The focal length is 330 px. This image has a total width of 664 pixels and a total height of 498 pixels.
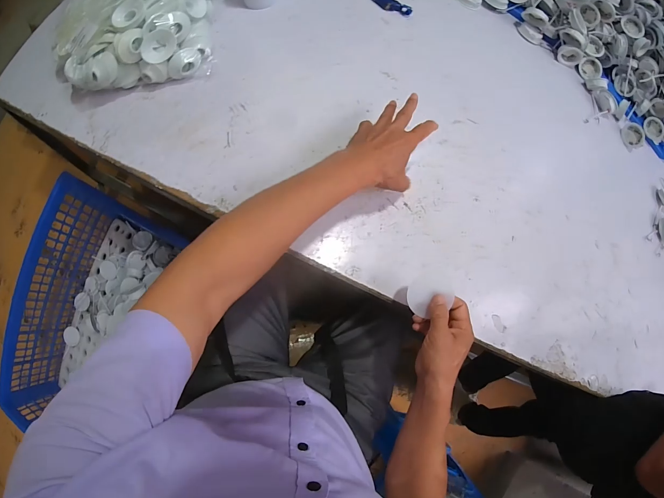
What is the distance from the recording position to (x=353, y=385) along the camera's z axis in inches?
20.64

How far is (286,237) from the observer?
320 millimetres

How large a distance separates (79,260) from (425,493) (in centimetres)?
129.5

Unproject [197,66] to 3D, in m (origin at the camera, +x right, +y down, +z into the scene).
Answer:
(-0.223, -0.292, 0.440)

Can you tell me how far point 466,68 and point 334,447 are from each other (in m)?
0.67

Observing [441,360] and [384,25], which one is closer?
[441,360]

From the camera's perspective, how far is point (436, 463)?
1.114ft

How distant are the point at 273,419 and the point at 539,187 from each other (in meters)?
0.57

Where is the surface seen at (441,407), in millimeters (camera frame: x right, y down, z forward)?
(129, 191, 351)

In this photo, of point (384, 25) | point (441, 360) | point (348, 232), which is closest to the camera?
point (441, 360)

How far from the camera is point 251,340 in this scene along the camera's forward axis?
53.0 cm

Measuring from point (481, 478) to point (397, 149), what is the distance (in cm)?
164.4

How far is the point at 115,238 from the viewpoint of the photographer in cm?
107.4

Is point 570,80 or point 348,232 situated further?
point 570,80

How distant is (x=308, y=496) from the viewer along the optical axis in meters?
0.21

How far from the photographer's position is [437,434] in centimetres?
34.5

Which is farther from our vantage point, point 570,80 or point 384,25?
point 570,80

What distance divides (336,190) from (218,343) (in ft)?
1.05

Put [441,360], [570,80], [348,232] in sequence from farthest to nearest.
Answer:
[570,80] → [348,232] → [441,360]

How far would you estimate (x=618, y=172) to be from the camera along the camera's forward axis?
575 mm

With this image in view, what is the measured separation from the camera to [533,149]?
528 millimetres

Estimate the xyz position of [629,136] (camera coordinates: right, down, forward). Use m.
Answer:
(0.795, -0.336, 0.588)

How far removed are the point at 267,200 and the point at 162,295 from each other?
0.429 ft
